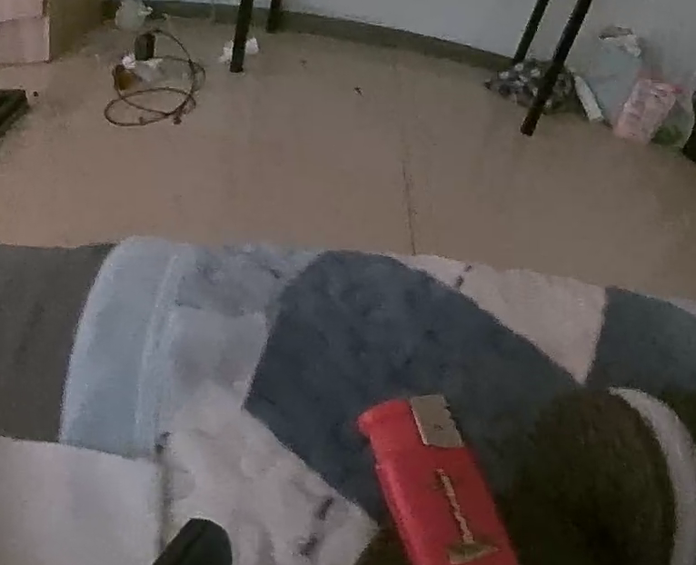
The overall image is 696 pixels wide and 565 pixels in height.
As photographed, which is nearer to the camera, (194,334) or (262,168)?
(194,334)

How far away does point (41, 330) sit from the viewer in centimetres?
19.9

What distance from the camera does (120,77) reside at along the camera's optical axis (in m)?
1.374

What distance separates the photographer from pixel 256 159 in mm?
1246

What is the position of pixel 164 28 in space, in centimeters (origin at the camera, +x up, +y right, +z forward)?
(87.6, -66.1, 170.7)

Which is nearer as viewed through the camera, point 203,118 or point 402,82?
point 203,118

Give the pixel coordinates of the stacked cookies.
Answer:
(588, 520)

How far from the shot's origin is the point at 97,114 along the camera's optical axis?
1.271 m

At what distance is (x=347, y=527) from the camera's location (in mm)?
161

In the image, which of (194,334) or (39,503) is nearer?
(39,503)

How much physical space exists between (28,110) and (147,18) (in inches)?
26.76

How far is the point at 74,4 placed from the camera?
58.65 inches

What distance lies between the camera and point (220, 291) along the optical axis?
0.221 m

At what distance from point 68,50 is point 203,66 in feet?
1.613

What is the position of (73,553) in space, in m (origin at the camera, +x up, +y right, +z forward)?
(-0.078, -0.090, 0.144)

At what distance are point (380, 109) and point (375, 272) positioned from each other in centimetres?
139.0

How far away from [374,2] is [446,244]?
116.4 centimetres

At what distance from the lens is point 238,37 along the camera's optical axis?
149.8cm
